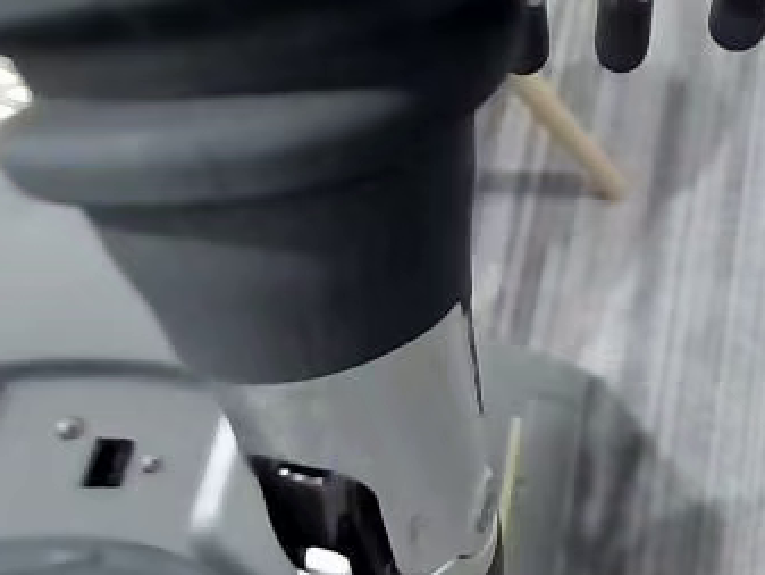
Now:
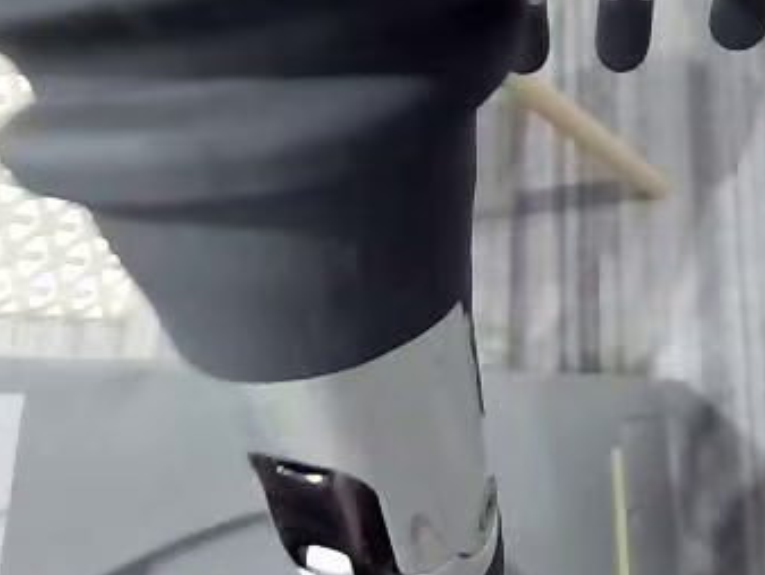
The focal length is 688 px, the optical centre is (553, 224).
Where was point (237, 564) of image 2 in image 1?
[99, 410]
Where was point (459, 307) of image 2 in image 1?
on the gripper
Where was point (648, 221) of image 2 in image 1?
[601, 219]
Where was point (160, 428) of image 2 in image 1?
[49, 252]
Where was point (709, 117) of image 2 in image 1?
[678, 130]
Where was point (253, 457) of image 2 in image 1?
on the gripper
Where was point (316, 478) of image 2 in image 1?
on the gripper
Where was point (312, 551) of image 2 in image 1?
on the gripper
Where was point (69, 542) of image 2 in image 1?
out of view
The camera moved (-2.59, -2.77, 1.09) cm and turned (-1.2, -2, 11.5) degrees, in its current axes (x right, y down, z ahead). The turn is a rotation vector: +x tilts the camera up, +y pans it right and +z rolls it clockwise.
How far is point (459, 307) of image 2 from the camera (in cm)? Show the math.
In image 1: it moves with the camera, so can't triangulate
Depth ≈ 5.6 cm
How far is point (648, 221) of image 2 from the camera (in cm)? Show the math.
In image 1: (601, 219)
Lens distortion: small
Without the rotation = (601, 219) rotated by (1.2, 2, -11.5) degrees = (622, 193)
Parallax in y = 193 - 221 = -28 px
Pixels from centre = 193 - 224 = -31 px
Depth = (focal length * move down - pixels from centre * move ahead) / parallax = (688 * (-2.77) - (-31) * 1.09) / (-28) = (-1905.76 - (-33.79)) / (-28) = -1871.97 / (-28) = 66.9 cm
